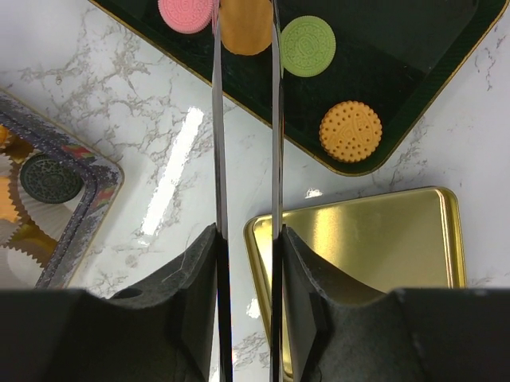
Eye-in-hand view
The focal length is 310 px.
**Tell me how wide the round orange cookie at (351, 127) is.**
~4.7 cm.

